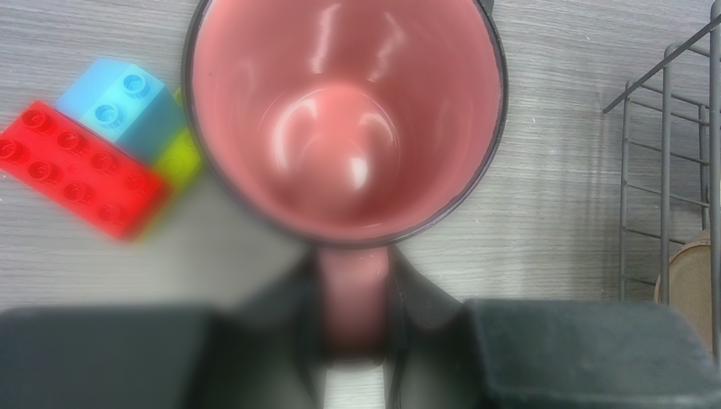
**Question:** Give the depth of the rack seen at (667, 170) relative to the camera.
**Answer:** 201 millimetres

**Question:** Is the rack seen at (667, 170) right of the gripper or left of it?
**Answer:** Right

